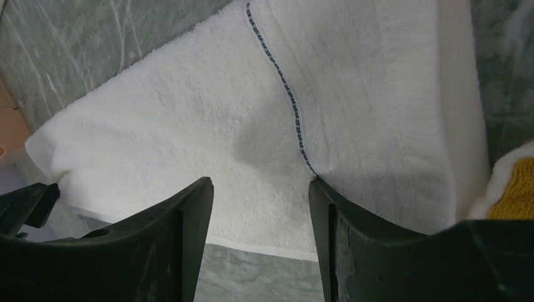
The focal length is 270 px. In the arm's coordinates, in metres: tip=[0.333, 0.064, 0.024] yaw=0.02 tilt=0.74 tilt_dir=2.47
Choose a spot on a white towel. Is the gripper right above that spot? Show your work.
White towel: at (187, 119)
Going straight down, the gripper lands at: (278, 171)
Error right in the picture ≈ -0.076 m
Error up in the picture ≈ 0.020 m
Picture right, in the arm's axes = (cos(yaw), sin(yaw)) = (cos(0.02), sin(0.02)) = (1.000, 0.020)
Picture up, in the arm's axes = (-sin(yaw), cos(yaw)) = (-0.020, 1.000)
Move = error right × picture right + error up × picture up = -0.076 × (1.000, 0.020) + 0.020 × (-0.020, 1.000) = (-0.076, 0.018) m
New position = tip + move = (0.333, 0.064) + (-0.076, 0.018) = (0.257, 0.082) m
Length of the move = √((-0.076)² + 0.018²) = 0.078 m
Lined up (within 0.02 m)? 0.078 ≥ 0.02, so no
